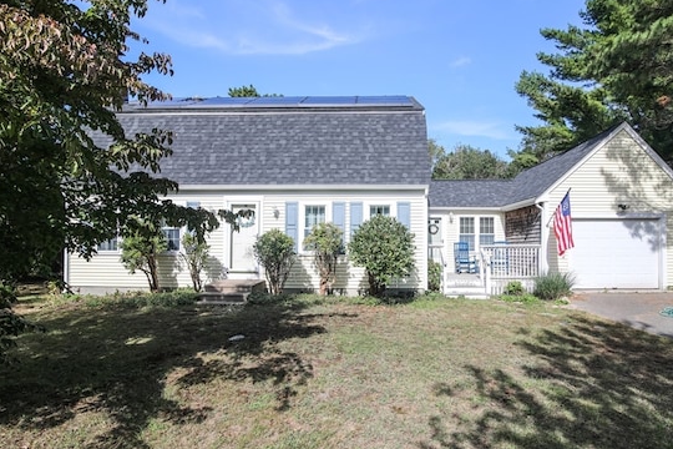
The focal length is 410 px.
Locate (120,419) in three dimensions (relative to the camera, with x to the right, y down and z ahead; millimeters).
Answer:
(-2172, 1969, 4185)

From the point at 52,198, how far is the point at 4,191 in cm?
37

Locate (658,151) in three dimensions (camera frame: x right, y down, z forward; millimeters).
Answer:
(14909, -3370, 18438)

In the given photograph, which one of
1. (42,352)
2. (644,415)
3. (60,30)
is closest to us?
(60,30)

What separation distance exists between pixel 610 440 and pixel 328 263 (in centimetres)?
873

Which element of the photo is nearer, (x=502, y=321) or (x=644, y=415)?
(x=644, y=415)

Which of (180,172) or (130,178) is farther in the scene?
(180,172)

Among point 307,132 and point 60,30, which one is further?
point 307,132

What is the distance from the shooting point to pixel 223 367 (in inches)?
222

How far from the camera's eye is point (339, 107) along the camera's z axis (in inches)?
574

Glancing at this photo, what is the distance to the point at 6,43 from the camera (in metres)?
2.89

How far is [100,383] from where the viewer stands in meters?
5.15

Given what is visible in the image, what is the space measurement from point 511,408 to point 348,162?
9.37m

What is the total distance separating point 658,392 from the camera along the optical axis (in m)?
4.64

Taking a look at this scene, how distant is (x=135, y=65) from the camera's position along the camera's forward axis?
178 inches

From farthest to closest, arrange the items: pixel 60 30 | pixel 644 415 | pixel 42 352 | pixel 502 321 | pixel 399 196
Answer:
pixel 399 196, pixel 502 321, pixel 42 352, pixel 644 415, pixel 60 30

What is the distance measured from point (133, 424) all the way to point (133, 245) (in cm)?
854

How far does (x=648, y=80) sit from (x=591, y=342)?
7995mm

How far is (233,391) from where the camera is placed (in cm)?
485

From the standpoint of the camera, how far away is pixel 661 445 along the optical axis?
346cm

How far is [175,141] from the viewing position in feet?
46.3

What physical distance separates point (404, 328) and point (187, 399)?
4.33m

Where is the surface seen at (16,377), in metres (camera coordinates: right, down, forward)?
(-4.05, 1.94, 5.36)
